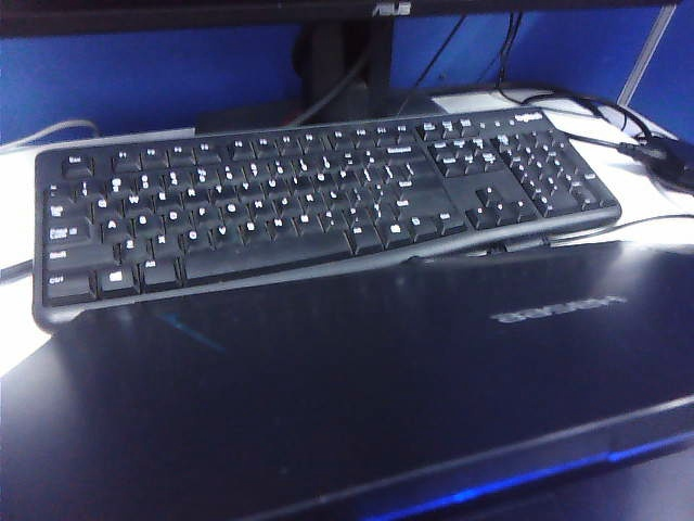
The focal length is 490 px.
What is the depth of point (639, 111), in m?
0.747
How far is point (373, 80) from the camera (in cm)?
43.2
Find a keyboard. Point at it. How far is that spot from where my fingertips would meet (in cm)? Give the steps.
Where the fingertips would meet: at (308, 459), depth: about 9.5 cm
Keyboard: at (155, 219), depth: about 33.7 cm
Forward = object depth - fingertip depth = 33.7 - 9.5 = 24.2 cm
Right of the fingertips: about -12.8 cm
Down from the fingertips: about -6.7 cm
Total distance = sqrt(forward^2 + right^2 + down^2) = sqrt(24.2^2 + (-12.8)^2 + (-6.7)^2) = 28.2 cm
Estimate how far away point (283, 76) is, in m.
0.499
